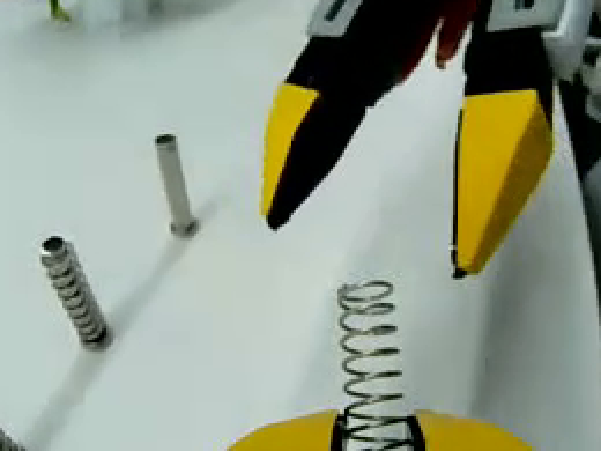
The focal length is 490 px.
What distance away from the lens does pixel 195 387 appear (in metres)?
0.201

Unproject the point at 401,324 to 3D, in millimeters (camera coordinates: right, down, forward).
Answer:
(46, 47, 222)

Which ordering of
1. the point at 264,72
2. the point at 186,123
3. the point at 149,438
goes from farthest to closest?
the point at 264,72, the point at 186,123, the point at 149,438

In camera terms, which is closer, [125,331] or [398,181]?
[125,331]

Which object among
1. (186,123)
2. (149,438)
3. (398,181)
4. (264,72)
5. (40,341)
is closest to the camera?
(149,438)

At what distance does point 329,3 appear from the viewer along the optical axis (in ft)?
0.586

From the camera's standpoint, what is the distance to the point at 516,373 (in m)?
0.195

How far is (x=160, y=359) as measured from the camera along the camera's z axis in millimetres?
213

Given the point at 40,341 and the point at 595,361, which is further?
the point at 40,341

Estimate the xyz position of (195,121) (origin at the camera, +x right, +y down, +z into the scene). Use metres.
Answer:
(-0.086, -0.082, 0.382)

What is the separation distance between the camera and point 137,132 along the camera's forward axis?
372mm

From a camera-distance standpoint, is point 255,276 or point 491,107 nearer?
point 491,107

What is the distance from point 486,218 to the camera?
12.0 cm

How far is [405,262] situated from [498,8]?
15.2cm

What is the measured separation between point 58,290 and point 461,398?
0.575 ft

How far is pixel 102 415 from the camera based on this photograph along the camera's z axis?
7.45 inches

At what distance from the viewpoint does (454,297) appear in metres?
0.233

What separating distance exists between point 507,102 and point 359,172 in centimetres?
19.9

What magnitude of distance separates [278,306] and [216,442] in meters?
0.076

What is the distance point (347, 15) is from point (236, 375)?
15.4 centimetres

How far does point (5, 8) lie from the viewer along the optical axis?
0.829 m

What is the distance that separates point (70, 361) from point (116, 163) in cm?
17.1

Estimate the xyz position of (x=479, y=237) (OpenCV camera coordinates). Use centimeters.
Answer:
(4.6, 0.3, 12.1)
